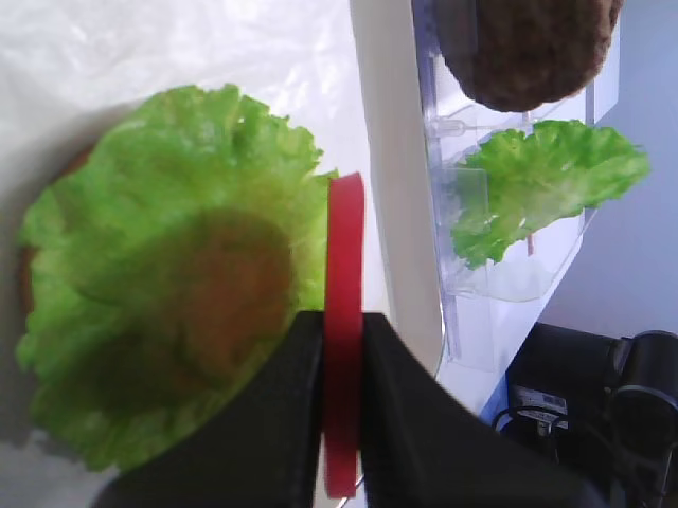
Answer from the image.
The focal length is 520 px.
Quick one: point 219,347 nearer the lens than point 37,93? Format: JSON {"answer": false}
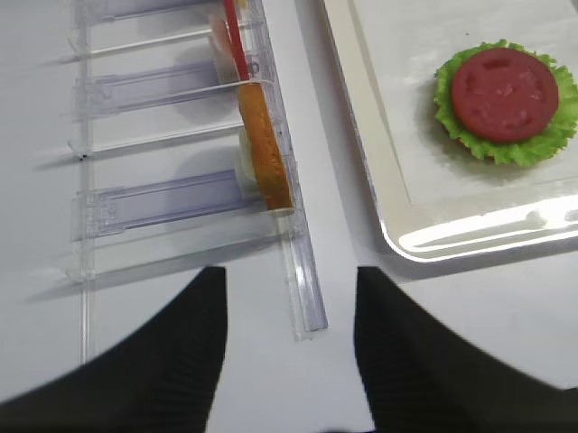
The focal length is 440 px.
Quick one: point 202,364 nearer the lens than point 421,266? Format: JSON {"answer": true}
